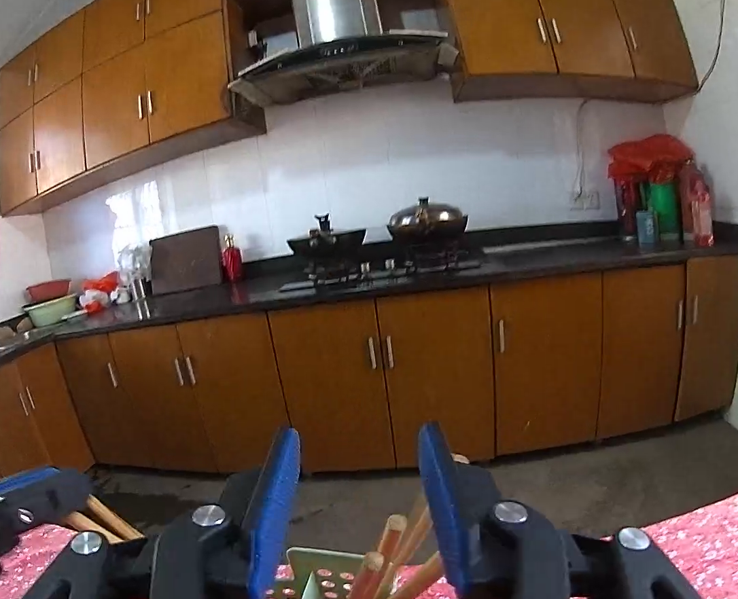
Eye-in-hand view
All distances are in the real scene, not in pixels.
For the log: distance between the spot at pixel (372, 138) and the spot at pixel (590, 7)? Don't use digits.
one hundred seventeen centimetres

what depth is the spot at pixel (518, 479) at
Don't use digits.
one hundred thirty-seven centimetres

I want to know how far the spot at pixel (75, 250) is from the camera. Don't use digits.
two hundred nine centimetres

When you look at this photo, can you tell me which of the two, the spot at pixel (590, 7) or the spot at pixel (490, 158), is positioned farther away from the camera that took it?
the spot at pixel (490, 158)

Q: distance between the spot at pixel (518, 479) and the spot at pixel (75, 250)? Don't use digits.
two hundred sixty-three centimetres

